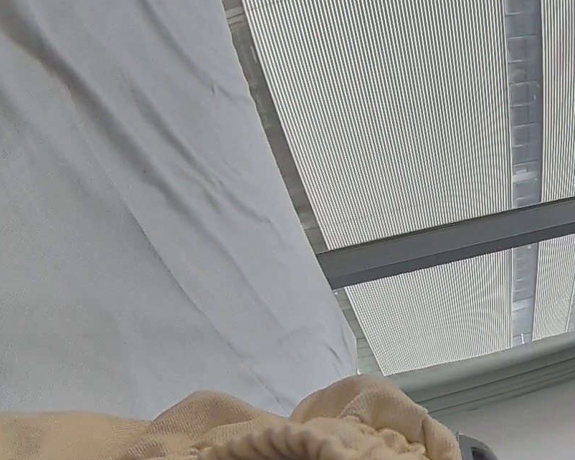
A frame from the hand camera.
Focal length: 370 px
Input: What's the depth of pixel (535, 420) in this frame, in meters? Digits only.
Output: 1.59
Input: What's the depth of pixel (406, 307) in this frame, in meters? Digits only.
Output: 1.58
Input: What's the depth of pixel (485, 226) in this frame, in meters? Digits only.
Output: 1.35
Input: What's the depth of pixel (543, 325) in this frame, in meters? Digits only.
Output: 1.59
